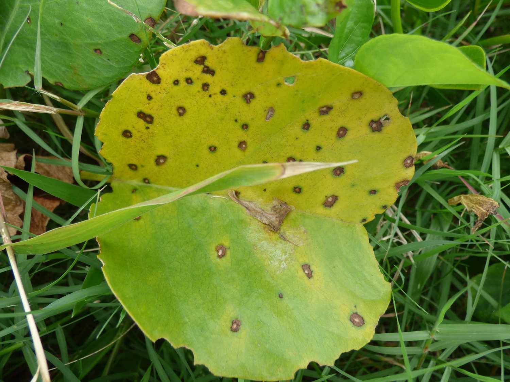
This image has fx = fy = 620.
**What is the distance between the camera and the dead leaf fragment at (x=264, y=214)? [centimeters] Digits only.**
17.2

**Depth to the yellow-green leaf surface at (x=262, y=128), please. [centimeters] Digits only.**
16.6

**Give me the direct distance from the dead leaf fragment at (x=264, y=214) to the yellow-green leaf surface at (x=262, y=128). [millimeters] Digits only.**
24

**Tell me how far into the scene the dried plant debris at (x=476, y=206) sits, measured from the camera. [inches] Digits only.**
7.5

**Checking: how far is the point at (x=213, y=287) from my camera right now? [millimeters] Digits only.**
167

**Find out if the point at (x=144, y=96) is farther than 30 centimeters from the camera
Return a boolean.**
false

